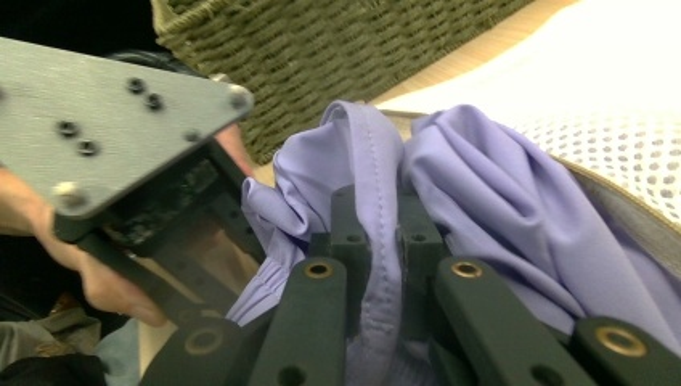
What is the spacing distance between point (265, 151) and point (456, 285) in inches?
9.56

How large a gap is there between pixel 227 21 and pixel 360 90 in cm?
11.5

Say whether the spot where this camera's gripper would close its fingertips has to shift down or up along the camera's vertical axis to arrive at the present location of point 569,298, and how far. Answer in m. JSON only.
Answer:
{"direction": "down", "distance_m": 0.020}

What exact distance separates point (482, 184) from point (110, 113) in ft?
0.350

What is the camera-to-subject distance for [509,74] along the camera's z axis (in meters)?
0.244

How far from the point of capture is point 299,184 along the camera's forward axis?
0.122m

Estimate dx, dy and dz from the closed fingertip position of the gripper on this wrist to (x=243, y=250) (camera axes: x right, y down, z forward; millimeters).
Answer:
(-54, 20, 51)

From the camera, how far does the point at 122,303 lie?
15.0 cm

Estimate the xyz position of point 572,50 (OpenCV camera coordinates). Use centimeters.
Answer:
(15.9, -9.7, 23.6)

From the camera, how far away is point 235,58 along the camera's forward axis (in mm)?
243

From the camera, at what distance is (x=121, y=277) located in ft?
0.491

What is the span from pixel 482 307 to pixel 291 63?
0.241m

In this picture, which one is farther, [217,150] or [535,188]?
[217,150]

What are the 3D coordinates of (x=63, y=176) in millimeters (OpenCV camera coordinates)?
(-74, -4, 93)

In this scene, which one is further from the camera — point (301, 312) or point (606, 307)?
point (606, 307)

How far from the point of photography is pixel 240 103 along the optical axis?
11.2cm

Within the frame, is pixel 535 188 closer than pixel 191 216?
Yes

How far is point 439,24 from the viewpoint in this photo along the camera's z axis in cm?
29.0

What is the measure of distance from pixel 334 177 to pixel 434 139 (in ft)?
0.117

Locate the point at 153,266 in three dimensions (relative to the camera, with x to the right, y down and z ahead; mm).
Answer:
(-77, 31, 144)

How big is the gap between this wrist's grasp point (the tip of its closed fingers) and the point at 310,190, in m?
0.022

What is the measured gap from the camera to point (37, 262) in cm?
39.1

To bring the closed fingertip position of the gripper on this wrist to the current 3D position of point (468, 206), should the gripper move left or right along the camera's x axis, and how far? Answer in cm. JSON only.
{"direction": "right", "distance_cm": 2.6}

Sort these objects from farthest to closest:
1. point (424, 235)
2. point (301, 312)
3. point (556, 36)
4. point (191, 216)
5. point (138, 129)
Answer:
point (556, 36) > point (191, 216) > point (138, 129) > point (424, 235) > point (301, 312)

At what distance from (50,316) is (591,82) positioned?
552 mm

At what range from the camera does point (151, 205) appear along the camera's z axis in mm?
140

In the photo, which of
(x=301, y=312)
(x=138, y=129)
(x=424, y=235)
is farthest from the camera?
(x=138, y=129)
